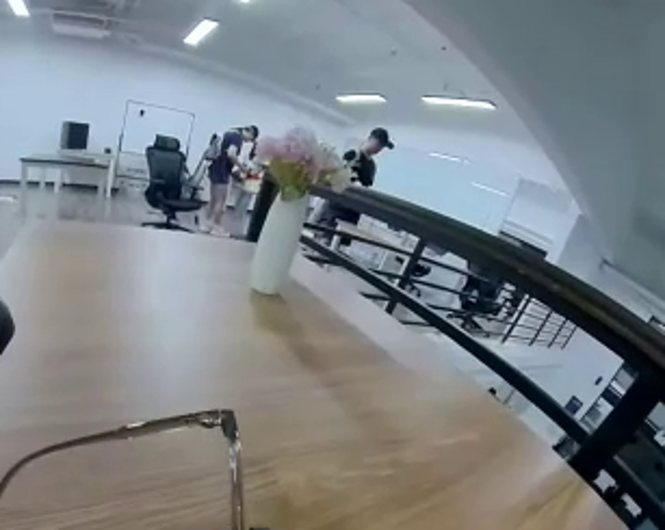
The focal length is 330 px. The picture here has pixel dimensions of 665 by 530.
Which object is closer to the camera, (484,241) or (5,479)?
(5,479)

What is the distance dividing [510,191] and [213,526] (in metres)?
5.574

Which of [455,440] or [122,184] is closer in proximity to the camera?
[455,440]

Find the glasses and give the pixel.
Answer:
[237, 502]

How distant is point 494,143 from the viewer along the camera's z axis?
16.598 feet

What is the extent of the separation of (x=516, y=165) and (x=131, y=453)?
569.6cm

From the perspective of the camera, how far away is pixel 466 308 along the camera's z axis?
12.839ft

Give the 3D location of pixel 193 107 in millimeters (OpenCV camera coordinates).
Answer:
(-2169, -2813, 5304)

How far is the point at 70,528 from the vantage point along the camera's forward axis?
0.353 ft

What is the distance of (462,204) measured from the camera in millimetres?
5322

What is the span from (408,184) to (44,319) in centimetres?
589.3

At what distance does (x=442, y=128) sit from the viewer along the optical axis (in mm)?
5529

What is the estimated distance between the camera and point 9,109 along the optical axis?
3.661 metres

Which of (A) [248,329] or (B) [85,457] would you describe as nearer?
(B) [85,457]

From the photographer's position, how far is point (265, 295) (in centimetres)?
61.3

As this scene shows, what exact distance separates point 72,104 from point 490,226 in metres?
6.648

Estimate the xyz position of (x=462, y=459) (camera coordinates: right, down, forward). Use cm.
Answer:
(16.8, 21.8, 34.8)

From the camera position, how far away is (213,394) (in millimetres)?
288
